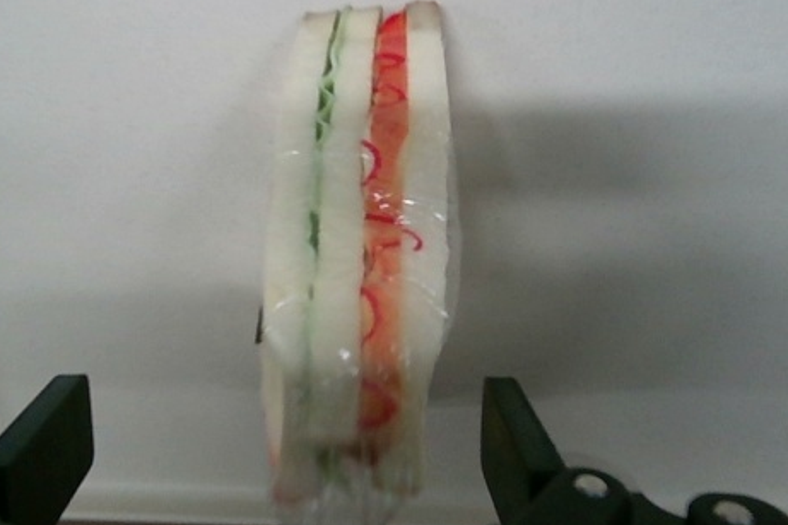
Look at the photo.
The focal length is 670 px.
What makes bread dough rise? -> Gas from the yeast
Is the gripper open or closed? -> It's open
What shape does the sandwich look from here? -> It looks like a long, narrow upright strip with layers running lengthwise.
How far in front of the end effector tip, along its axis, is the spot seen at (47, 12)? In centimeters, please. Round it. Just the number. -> 9
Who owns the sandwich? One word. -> Unknown
